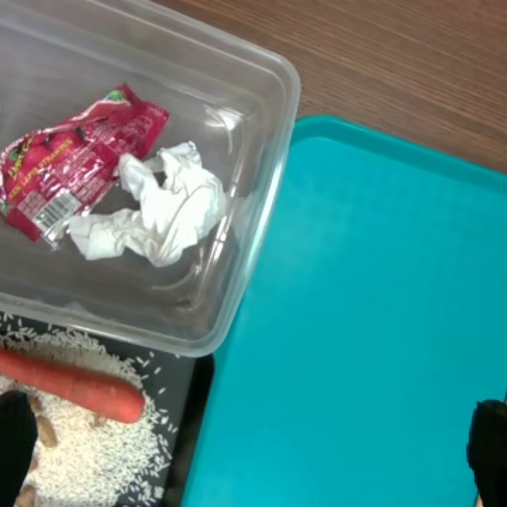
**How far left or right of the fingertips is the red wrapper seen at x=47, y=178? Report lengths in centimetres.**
left 14.6

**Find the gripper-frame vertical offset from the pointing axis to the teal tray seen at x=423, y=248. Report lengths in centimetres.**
down 9.9

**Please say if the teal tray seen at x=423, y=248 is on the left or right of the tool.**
right

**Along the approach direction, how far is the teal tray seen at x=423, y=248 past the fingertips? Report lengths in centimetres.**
29.2

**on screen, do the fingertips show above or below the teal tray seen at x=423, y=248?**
below

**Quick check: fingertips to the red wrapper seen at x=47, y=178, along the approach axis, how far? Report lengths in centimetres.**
24.2

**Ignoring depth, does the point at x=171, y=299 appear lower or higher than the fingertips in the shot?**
higher

